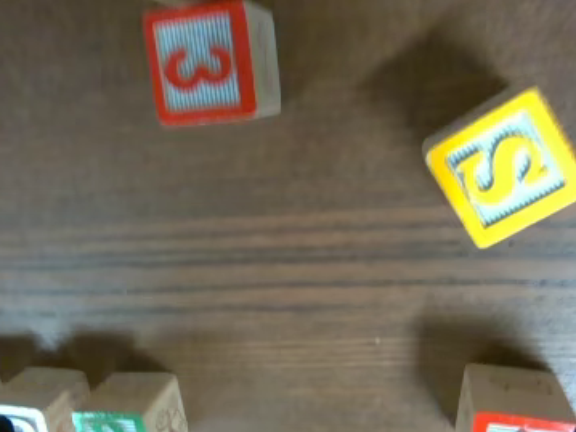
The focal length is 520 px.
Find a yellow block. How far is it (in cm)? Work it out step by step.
Location: (502, 164)
Edge pixels: (480, 117), (532, 221)
Span in pixels = sqrt((532 - 480)^2 + (221 - 117)^2) = 116 px
True span ≈ 3.1 cm
Distance = focal length * true span / span in pixels = 520 * 3.1 / 116 = 13.9 cm
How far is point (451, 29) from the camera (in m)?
0.152
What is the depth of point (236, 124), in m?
0.176
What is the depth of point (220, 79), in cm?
14.2
